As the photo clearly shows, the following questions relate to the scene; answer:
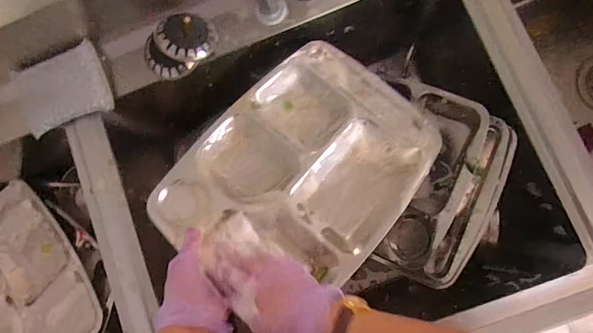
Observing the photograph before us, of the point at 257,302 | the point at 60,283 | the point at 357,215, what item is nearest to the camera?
the point at 257,302

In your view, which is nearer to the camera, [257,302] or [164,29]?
[257,302]

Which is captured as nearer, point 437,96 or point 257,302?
point 257,302

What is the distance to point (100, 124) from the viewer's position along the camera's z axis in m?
0.52

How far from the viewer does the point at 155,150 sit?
2.127 feet

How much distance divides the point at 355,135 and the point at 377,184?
0.07 metres

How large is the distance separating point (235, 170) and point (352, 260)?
0.617ft

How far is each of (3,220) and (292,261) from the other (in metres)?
0.54

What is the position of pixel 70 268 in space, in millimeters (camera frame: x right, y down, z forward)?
(-354, 161, 597)

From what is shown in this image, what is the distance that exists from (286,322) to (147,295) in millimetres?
206

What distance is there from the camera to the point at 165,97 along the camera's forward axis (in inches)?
24.49

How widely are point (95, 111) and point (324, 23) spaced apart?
335 mm

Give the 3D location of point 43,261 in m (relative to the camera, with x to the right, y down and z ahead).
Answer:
(-0.429, 0.161, 0.645)

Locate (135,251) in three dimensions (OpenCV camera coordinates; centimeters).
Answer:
(-21.0, 11.1, 49.6)

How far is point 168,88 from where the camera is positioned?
617 mm

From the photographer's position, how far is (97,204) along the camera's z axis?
496 mm

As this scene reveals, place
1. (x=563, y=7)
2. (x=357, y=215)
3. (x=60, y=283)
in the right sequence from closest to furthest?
(x=357, y=215) < (x=60, y=283) < (x=563, y=7)

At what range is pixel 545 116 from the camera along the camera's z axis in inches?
17.55

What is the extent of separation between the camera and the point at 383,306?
66.0 centimetres

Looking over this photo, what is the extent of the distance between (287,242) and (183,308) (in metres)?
0.14

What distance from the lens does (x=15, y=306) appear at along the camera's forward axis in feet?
1.97

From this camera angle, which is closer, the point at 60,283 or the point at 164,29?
the point at 164,29

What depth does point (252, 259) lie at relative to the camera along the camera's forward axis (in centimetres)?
42.5
